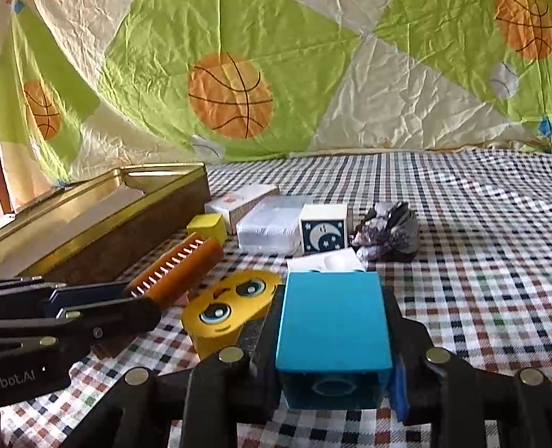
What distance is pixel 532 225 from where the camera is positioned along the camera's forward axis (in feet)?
0.77

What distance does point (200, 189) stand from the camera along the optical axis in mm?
377

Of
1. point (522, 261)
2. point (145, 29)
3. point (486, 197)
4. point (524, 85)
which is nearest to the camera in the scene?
point (522, 261)

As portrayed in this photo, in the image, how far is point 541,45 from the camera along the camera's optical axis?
1.130 feet

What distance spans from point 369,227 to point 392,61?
0.36 metres

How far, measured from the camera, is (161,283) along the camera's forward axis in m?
0.17

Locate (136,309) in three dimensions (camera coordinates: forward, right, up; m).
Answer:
(0.143, -0.070, -0.042)

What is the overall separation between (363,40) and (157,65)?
1.210 feet

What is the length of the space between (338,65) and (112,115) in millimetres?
476

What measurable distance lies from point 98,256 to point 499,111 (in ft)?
2.01

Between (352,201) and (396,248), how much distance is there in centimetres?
13.1

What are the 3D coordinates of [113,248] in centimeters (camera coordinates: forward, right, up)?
(26.1, -14.8, -2.3)

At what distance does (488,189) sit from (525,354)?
265 mm

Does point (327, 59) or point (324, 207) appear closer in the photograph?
point (324, 207)

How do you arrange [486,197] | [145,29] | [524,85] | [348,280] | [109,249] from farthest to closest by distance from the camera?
[145,29], [524,85], [486,197], [109,249], [348,280]

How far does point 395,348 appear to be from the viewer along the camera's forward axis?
78 millimetres

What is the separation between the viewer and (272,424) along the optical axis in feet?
0.41

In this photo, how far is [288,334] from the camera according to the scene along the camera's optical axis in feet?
0.28

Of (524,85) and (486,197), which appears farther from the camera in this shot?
(524,85)

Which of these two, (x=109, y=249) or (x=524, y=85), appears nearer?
(x=109, y=249)

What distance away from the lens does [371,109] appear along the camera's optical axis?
1.585 ft

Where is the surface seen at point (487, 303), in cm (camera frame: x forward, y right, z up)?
(16.4, 13.0, -5.3)

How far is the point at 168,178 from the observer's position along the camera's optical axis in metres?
0.43
